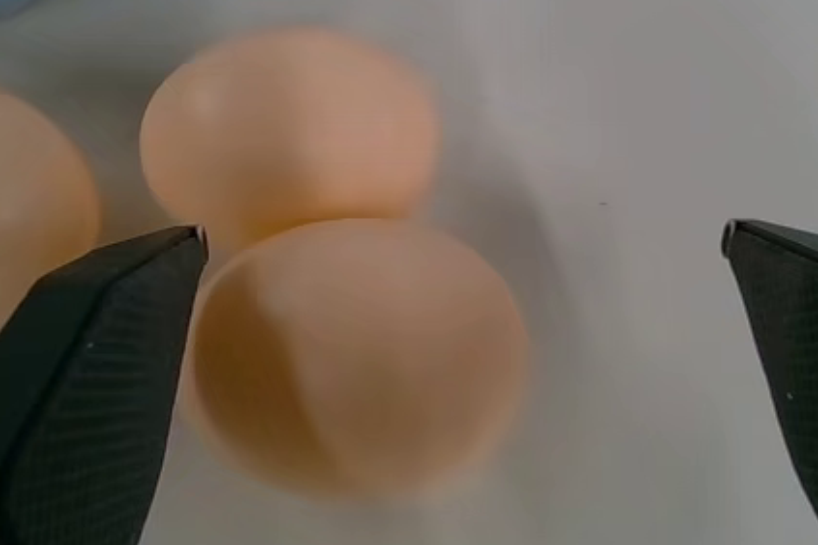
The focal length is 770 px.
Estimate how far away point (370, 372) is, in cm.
10.3
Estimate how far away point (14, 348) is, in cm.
6.6
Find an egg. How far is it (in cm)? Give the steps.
Location: (291, 128)
Endpoints: (144, 161), (432, 104)
Span in the image = √((432 − 144)² + (161 − 104)²) = 294 px
Physical span ≈ 5.2 cm
Distance = focal length × physical span ÷ span in the image = 770 × 5.2 ÷ 294 = 13.6 cm
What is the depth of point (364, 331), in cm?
10.5
